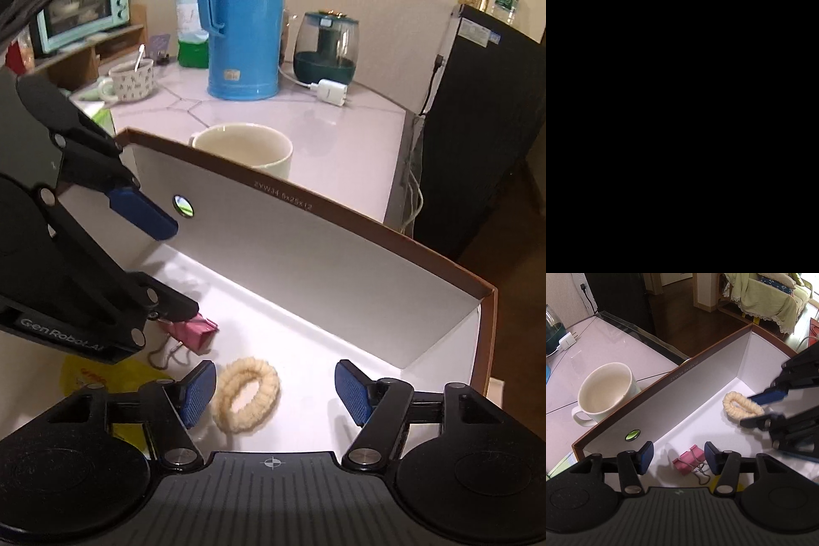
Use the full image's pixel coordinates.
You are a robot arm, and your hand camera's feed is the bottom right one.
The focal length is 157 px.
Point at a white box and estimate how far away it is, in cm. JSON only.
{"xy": [703, 373], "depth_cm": 17.0}
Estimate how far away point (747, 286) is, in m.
1.103
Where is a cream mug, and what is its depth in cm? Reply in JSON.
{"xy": [606, 392], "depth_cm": 20.6}
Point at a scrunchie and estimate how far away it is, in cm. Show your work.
Location: (732, 407)
Endpoints: (734, 420), (748, 398)
Size in the image = sqrt((748 - 734)**2 + (420 - 398)**2) = 26 px
True size ~ 3.0 cm
Distance = focal length * true size / size in the image = 157 * 3.0 / 26 = 18.1 cm
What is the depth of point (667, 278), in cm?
206.5
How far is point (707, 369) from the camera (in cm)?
17.1
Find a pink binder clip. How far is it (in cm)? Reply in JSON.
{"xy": [689, 459], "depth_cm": 19.7}
